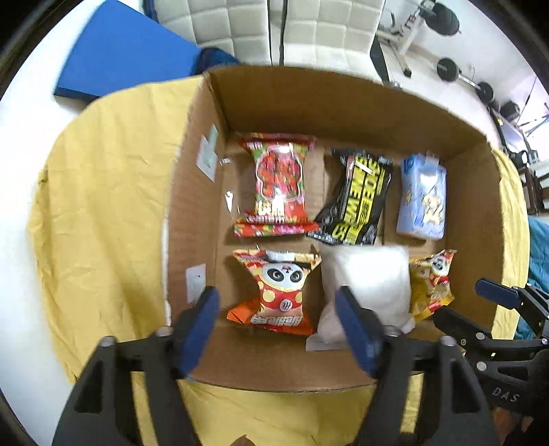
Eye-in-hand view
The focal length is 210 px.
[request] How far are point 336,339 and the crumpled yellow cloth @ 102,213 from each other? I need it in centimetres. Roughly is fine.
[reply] 33 centimetres
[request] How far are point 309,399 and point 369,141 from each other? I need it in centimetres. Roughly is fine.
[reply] 35 centimetres
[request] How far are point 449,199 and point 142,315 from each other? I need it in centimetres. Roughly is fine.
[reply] 44 centimetres
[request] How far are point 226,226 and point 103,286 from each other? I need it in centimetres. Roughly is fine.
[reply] 21 centimetres
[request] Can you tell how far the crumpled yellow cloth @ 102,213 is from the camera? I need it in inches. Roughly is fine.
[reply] 9 inches
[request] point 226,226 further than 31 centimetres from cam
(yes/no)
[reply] No
